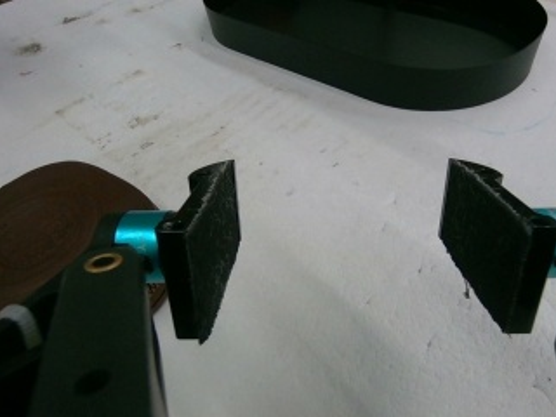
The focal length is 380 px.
Any idea how far the spot at pixel x=336, y=343 is from the pouch seen at x=32, y=216?
1. 8.5 centimeters
2. 26.4 centimeters
3. 15.0 centimeters
4. 46.5 centimeters
=> 3
Of the pouch seen at x=32, y=216 and the spot at pixel x=219, y=390, which lies nearer to the camera?
1. the spot at pixel x=219, y=390
2. the pouch seen at x=32, y=216
=> 1
Assess if the spot at pixel x=555, y=25 is at a larger distance from the camera than the spot at pixel x=280, y=179.
1. Yes
2. No
=> 1
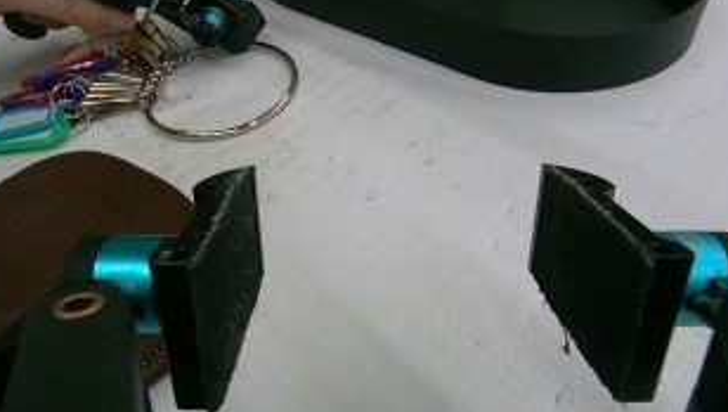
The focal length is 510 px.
Any idea how far the black oval tray seen at x=518, y=48 is from the keys seen at x=81, y=84?
1. 32.6 centimeters
2. 22.8 centimeters
3. 46.5 centimeters
4. 16.0 centimeters
=> 2
Of the keys seen at x=81, y=84 and the brown zip pouch seen at x=34, y=233, which lies nearer to the camera?
1. the keys
2. the brown zip pouch
=> 2
Assess if the black oval tray seen at x=518, y=48 is at a larger distance from the camera than the spot at pixel x=306, y=216.
1. No
2. Yes
=> 2
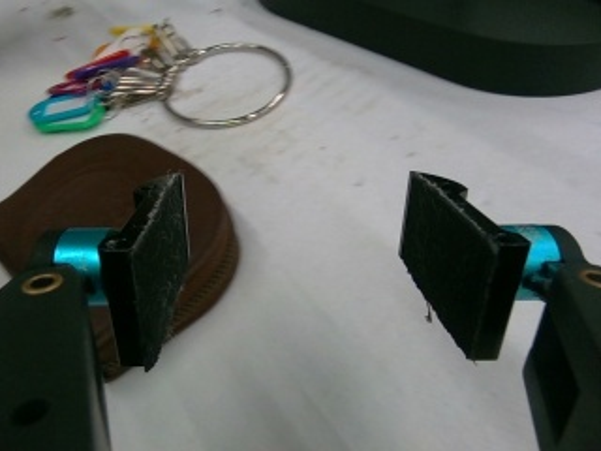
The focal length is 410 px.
Any idea how far the pouch seen at x=98, y=188 is from the spot at pixel x=485, y=322?
1. 4.1 centimeters
2. 8.0 centimeters
3. 15.5 centimeters
4. 2.1 centimeters
=> 3
Of the pouch seen at x=98, y=188 and the spot at pixel x=532, y=119, which lies nearer to the camera?
1. the pouch seen at x=98, y=188
2. the spot at pixel x=532, y=119
=> 1
Assess if the spot at pixel x=14, y=168 is at a larger distance from the camera than the spot at pixel x=600, y=179.
1. Yes
2. No
=> 1
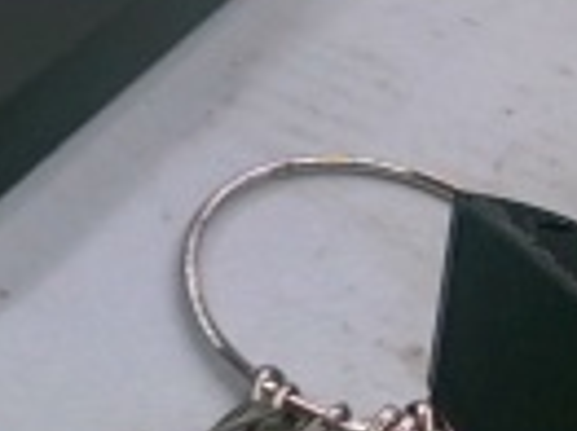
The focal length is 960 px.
Any idea how far the spot at pixel x=376, y=217 is from the spot at pixel x=266, y=340?
1. 9.0 centimeters
2. 5.1 centimeters
=> 2
Of the spot at pixel x=59, y=270 and the spot at pixel x=306, y=156, which lies nearer to the camera?
1. the spot at pixel x=306, y=156
2. the spot at pixel x=59, y=270
=> 2
Assess if the spot at pixel x=376, y=217 is at a larger distance from the camera than the spot at pixel x=266, y=340.
1. No
2. Yes
=> 2
